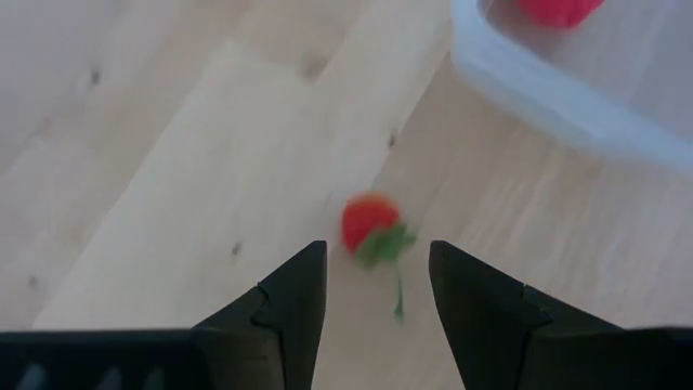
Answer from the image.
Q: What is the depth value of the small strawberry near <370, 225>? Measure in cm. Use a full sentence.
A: The camera sees the small strawberry near <370, 225> at a depth of 14.1 cm.
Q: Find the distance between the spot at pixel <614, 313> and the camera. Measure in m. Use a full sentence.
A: In camera coordinates, the spot at pixel <614, 313> has a depth of 0.156 m.
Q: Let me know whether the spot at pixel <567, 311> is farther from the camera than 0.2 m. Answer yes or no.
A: no
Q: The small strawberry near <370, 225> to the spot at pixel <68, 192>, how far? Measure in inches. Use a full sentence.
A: The straight-line distance between the small strawberry near <370, 225> and the spot at pixel <68, 192> is 5.1 in.
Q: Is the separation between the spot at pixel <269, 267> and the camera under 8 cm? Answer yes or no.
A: no
